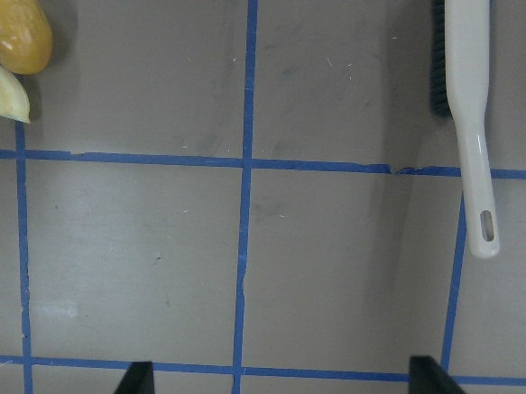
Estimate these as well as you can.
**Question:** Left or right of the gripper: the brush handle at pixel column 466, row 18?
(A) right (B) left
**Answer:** (A)

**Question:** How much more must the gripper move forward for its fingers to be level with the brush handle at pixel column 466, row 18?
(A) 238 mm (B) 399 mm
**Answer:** (A)

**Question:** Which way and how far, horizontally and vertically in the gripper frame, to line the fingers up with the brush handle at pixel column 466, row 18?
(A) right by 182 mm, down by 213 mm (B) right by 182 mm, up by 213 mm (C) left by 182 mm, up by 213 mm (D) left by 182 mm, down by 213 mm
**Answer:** (B)

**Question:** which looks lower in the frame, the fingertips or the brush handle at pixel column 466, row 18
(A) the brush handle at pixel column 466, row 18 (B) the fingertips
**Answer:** (B)

